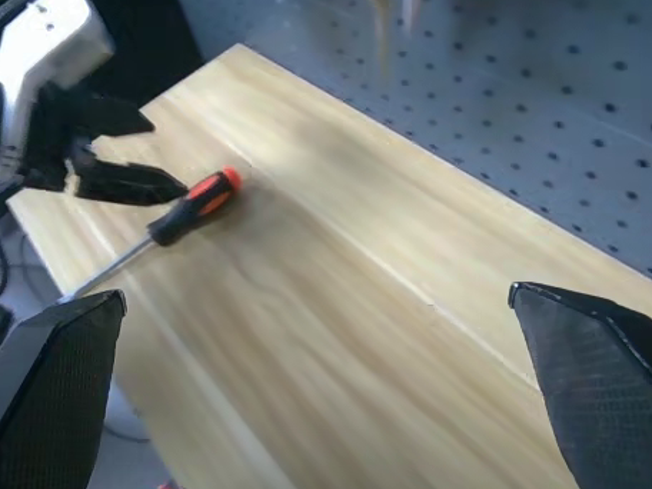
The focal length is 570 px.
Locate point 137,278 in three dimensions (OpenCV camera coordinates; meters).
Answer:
(-0.148, 0.026, 0.430)

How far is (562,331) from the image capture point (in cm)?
9.2

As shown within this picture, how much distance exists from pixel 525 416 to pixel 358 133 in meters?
0.265

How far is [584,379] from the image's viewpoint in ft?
0.281

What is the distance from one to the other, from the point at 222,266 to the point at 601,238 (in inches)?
9.98

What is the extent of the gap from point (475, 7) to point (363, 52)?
0.422ft

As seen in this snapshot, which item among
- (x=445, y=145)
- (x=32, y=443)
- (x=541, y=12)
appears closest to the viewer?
(x=32, y=443)

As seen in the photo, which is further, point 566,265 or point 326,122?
point 326,122

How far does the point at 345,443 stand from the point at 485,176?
0.216 meters

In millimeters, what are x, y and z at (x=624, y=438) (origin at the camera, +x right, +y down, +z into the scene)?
(39, 25, 76)

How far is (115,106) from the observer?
363 mm

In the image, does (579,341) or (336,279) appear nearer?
(579,341)

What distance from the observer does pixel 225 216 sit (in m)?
0.451

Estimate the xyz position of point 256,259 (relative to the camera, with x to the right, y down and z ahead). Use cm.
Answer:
(-5.2, 1.1, 41.5)

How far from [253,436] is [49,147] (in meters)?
0.219

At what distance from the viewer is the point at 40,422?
0.066m

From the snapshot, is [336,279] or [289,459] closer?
[289,459]

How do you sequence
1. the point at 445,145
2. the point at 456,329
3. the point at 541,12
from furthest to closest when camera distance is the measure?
the point at 445,145 → the point at 456,329 → the point at 541,12

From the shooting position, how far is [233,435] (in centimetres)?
33.0

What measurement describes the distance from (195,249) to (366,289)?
143 millimetres

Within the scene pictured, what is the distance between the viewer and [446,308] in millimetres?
360

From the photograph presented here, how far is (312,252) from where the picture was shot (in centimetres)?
40.9

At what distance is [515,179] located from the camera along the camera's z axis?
39.5 cm
